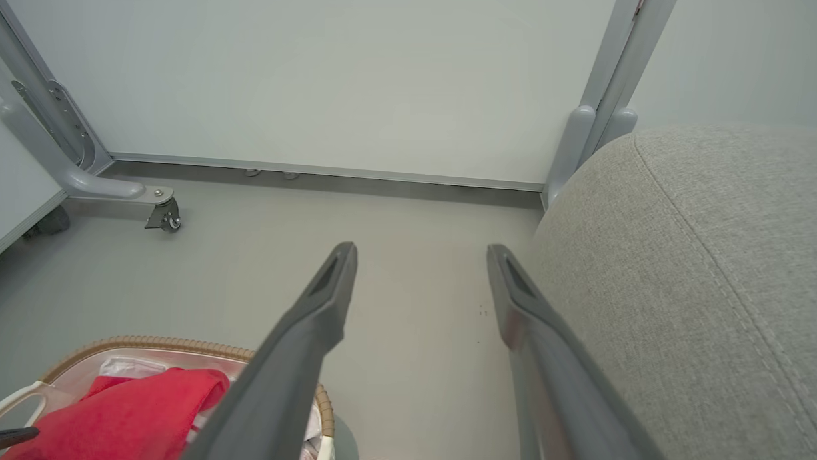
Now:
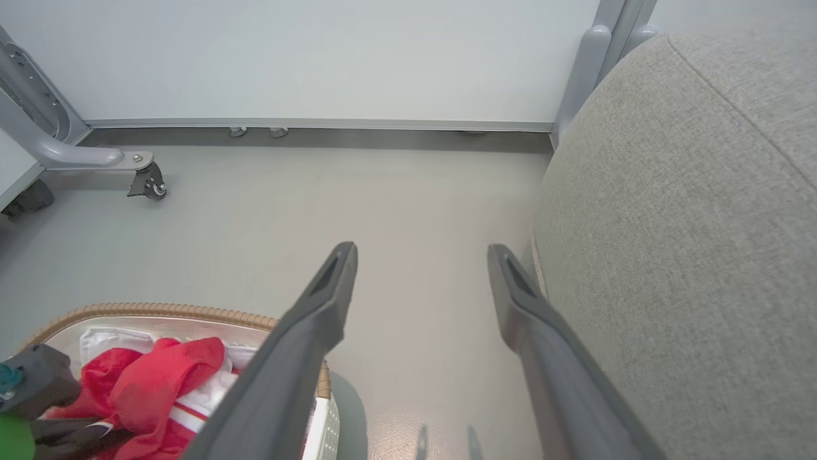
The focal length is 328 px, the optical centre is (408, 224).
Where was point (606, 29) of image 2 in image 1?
[591, 109]
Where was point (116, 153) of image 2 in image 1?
[139, 187]
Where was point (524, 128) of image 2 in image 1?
[517, 187]
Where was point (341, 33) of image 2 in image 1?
[358, 97]
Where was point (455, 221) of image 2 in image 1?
[451, 270]
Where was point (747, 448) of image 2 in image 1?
out of view
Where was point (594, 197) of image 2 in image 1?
[571, 269]
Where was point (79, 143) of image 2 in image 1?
[101, 172]
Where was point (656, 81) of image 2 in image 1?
[622, 178]
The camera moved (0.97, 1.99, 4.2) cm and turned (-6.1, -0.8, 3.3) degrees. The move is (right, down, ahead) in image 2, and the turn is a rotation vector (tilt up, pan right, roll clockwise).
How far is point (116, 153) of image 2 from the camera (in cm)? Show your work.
Same point in image 1: (139, 187)
Lens distortion: too large to triangulate
Depth by eye ≈ 55.0 cm
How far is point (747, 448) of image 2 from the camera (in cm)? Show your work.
Same point in image 1: out of view, so can't triangulate
Depth by eye ≈ 11.2 cm
